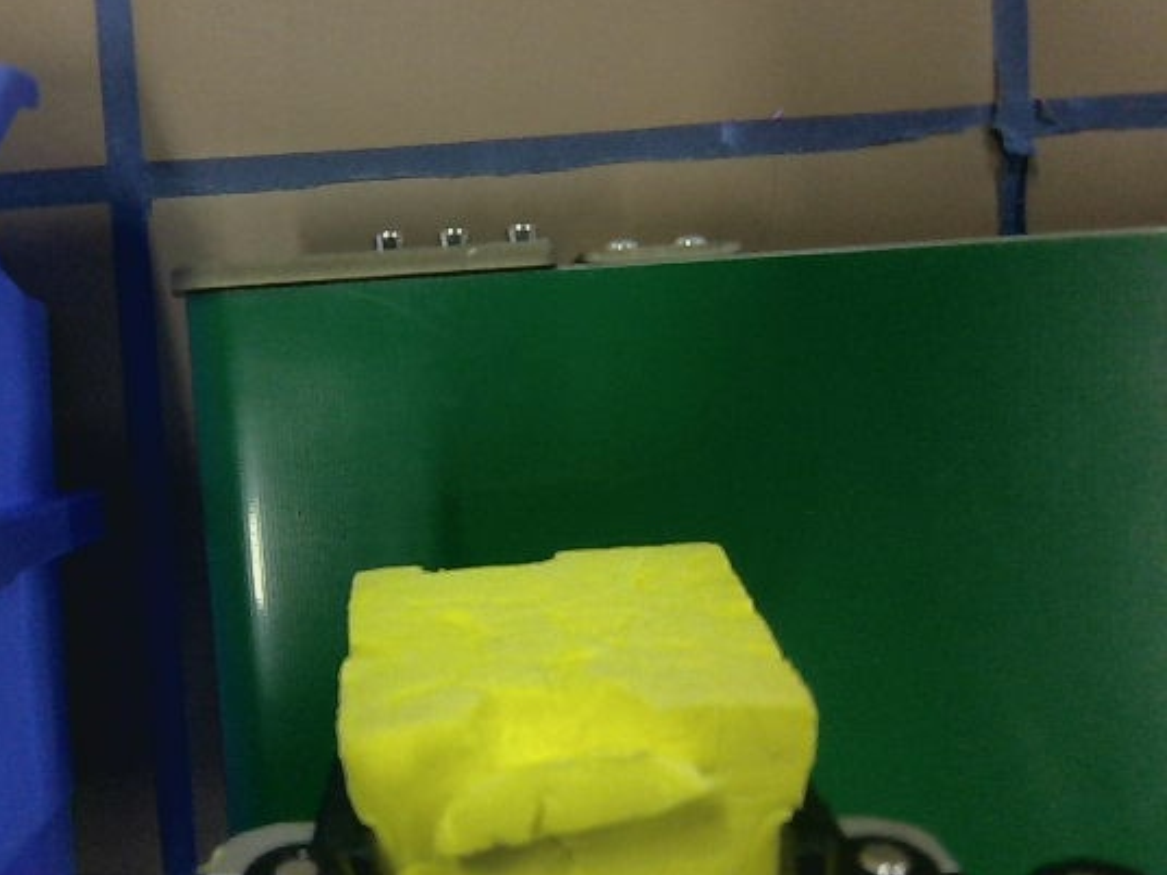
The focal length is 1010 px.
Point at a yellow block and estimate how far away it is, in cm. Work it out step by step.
Pixel: (569, 712)
Edge pixels: (336, 736), (817, 736)
Span in pixels = 817 - 336 = 481 px
True span ~ 5.9 cm
Depth = focal length * true span / span in pixels = 1010 * 5.9 / 481 = 12.4 cm
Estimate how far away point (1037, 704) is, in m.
0.216
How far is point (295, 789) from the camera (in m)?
0.215
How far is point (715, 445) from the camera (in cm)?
21.2
